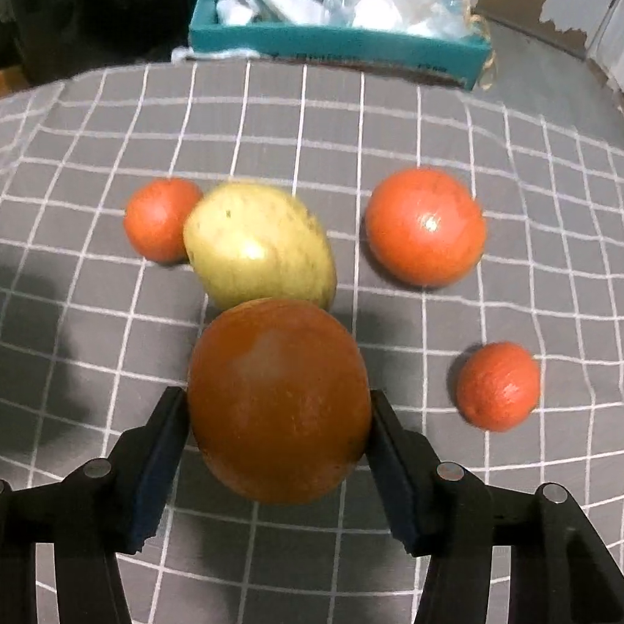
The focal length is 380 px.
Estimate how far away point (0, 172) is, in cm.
22.8
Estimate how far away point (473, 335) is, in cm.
19.7
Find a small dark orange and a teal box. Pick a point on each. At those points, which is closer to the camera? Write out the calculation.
Small dark orange: pixel (154, 217), depth ≈ 17.7 cm
Teal box: pixel (460, 60), depth ≈ 33.2 cm
Compare the depths: 17.7 < 33.2
Closer to the camera: small dark orange
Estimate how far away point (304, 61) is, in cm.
35.9
